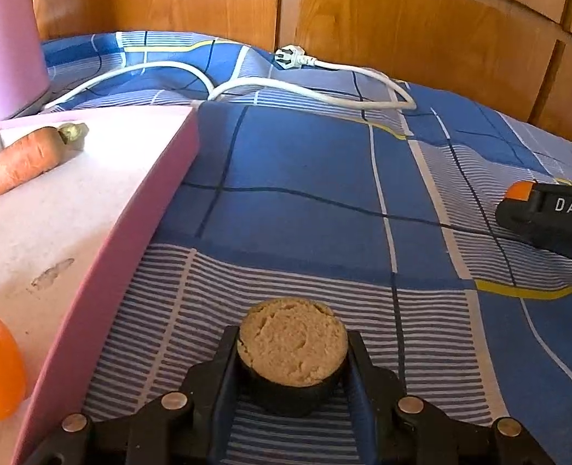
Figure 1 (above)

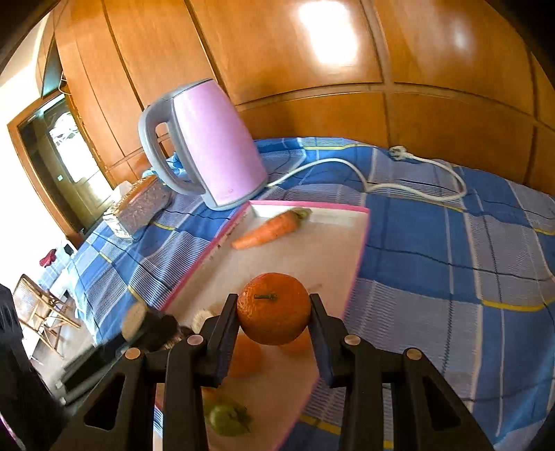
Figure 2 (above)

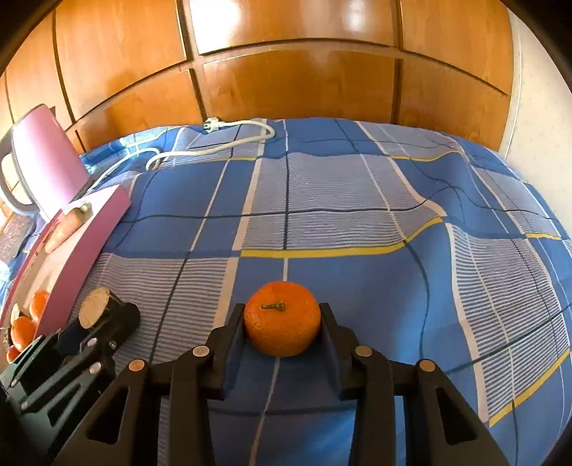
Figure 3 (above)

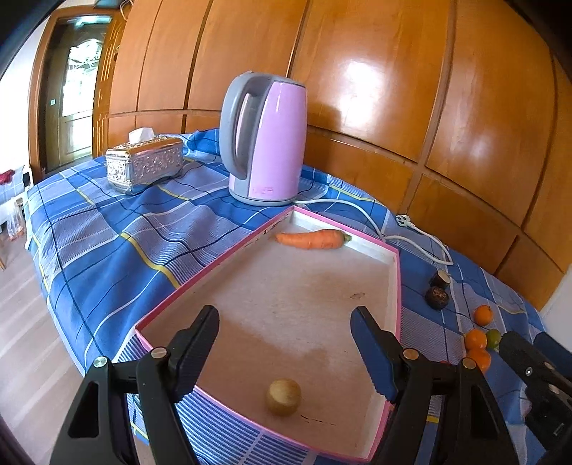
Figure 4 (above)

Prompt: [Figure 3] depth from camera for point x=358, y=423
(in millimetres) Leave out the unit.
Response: 46

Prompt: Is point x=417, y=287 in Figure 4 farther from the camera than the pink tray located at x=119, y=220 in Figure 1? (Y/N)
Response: Y

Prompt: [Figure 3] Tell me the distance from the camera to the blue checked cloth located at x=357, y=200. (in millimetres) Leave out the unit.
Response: 197

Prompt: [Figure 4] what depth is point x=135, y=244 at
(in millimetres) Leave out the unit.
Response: 236

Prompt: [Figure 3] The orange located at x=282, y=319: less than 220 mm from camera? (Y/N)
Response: Y

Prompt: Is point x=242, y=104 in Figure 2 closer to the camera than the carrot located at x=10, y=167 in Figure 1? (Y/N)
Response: N

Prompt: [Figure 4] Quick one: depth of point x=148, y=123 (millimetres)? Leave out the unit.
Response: 708

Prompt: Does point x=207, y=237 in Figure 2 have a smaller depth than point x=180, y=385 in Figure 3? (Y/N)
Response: N

